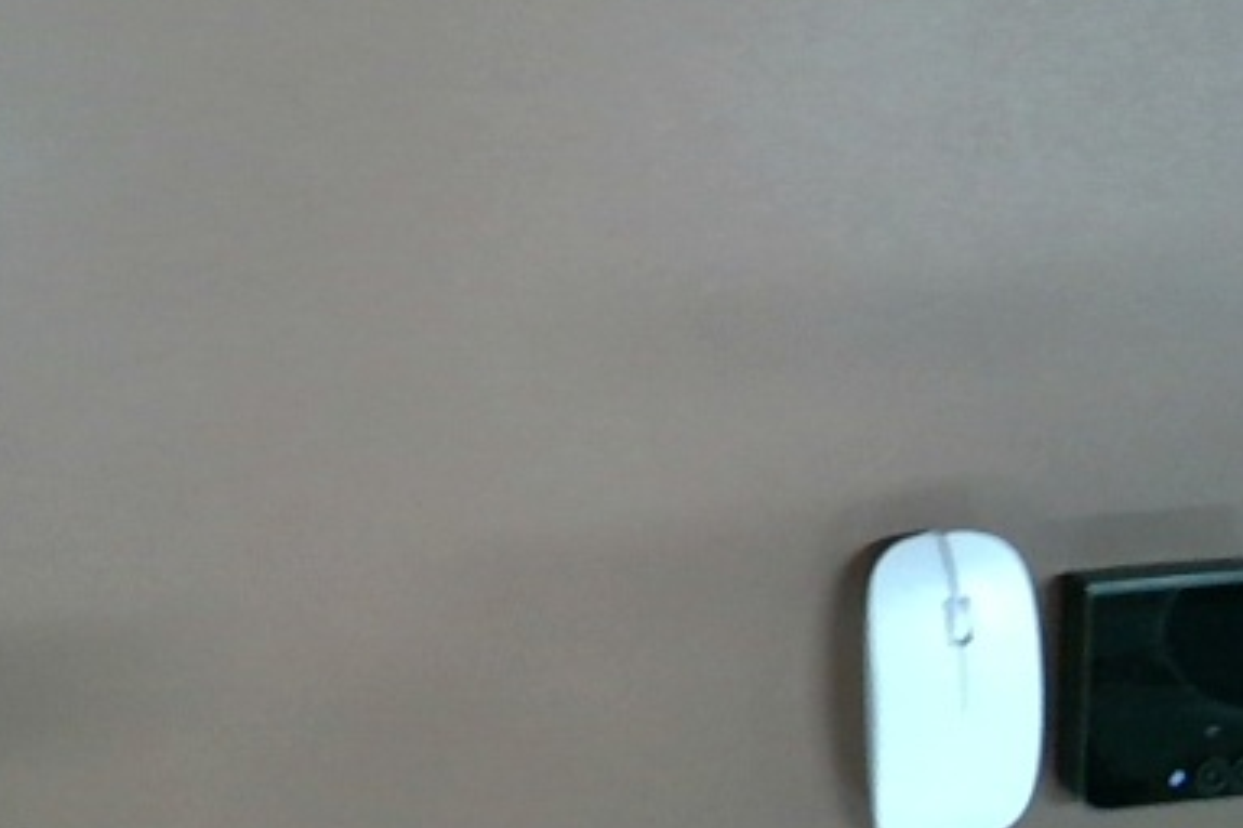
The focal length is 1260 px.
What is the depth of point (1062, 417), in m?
0.426
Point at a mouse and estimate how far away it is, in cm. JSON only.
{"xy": [959, 686], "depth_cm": 41.1}
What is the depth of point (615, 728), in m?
0.424
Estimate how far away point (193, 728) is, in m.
0.407
